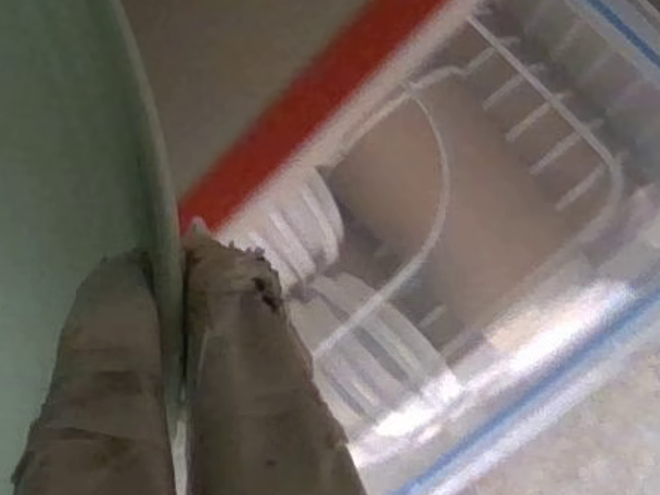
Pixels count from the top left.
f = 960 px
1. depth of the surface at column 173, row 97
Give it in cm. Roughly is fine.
17 cm.
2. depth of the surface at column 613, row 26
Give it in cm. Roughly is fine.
34 cm.
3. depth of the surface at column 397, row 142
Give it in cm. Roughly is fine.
41 cm.
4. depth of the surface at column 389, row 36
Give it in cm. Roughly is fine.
16 cm.
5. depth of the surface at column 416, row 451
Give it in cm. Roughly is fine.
36 cm.
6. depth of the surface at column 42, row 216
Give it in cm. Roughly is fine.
15 cm.
